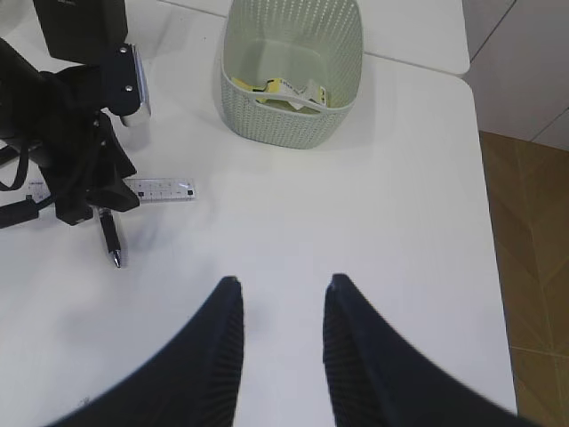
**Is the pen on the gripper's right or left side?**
Left

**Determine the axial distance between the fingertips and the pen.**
28.5 cm

